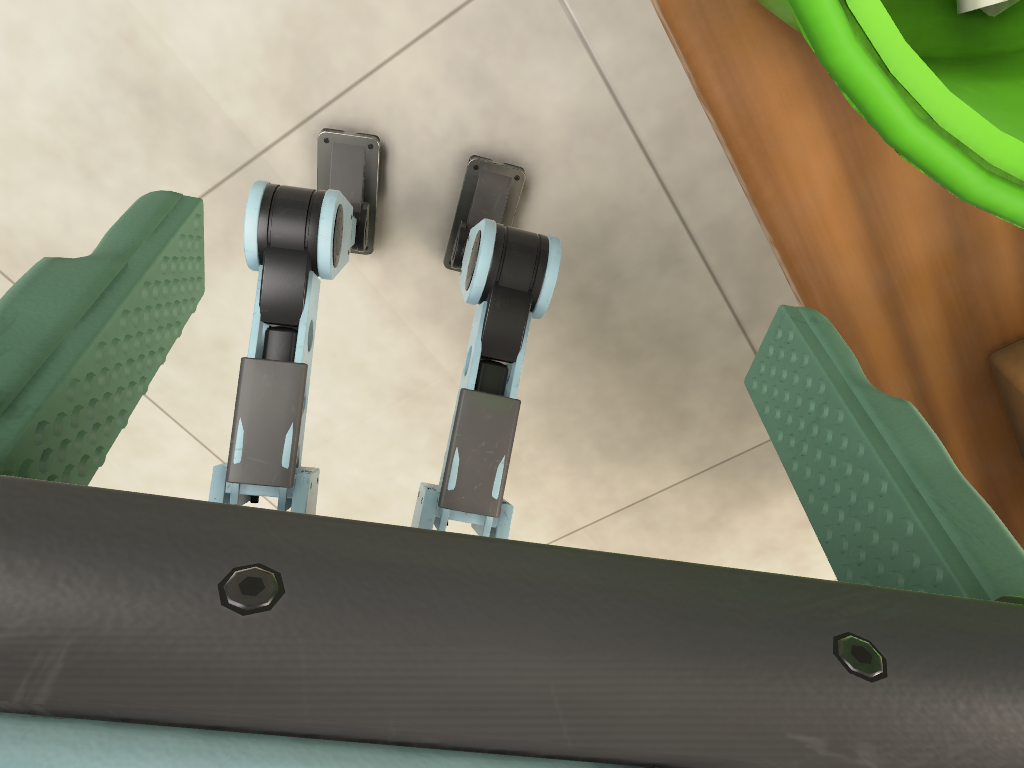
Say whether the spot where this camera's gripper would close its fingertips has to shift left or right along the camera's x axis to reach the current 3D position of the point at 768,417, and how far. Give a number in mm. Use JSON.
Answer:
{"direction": "right", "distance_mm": 53}

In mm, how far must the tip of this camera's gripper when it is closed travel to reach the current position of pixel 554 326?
1246

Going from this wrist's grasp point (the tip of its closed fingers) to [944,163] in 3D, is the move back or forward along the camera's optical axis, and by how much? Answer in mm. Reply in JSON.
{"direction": "forward", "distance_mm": 103}

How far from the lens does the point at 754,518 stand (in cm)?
169.6

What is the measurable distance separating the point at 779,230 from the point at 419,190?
81.8 centimetres

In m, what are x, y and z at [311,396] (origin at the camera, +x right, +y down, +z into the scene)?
(-0.381, 0.024, 1.463)

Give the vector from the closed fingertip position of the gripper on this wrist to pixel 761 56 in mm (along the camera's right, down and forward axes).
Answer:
(149, -174, 298)

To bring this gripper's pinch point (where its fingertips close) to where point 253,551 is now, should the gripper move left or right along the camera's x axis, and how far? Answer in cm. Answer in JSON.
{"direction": "left", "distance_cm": 1.8}

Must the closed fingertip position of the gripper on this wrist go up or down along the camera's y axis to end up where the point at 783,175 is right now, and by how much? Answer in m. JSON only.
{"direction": "up", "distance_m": 0.116}

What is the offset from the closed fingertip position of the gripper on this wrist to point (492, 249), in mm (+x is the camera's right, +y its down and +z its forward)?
(-17, -122, 646)

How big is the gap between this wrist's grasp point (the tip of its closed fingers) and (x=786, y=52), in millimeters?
382

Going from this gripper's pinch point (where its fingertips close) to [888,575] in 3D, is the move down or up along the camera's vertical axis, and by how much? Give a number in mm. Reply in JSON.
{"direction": "down", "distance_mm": 44}

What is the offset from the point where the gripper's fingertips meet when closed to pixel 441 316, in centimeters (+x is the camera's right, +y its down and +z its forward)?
(-12.3, -10.3, 122.0)

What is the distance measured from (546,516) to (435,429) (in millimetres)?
336

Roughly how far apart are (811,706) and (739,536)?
5.794 feet

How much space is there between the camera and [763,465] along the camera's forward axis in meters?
1.606

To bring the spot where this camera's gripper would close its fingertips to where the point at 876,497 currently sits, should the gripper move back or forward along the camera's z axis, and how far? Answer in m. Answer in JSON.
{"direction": "back", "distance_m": 0.037}

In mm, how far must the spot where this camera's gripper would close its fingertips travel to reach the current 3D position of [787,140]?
395

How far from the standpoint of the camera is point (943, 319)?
1.836ft

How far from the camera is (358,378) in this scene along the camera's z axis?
144.3 centimetres
